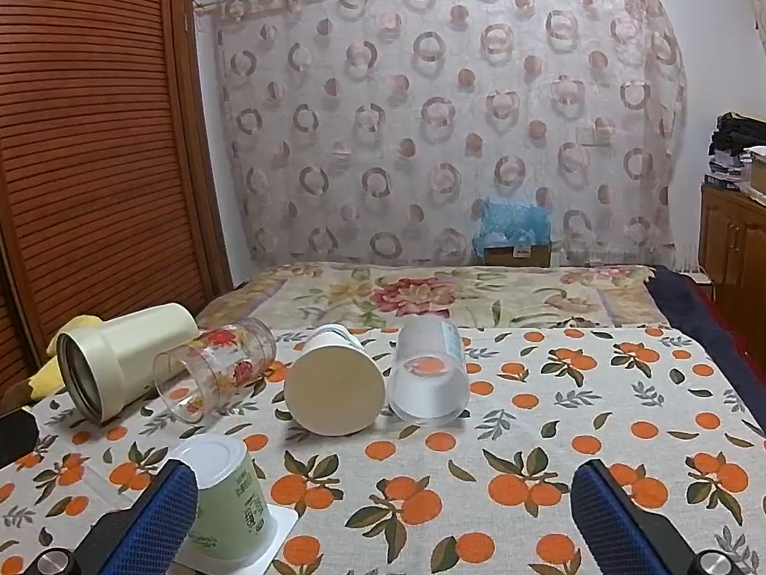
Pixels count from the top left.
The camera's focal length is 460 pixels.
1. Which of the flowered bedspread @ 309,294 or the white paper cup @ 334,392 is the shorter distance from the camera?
The white paper cup.
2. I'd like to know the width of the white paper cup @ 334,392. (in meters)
~0.070 meters.
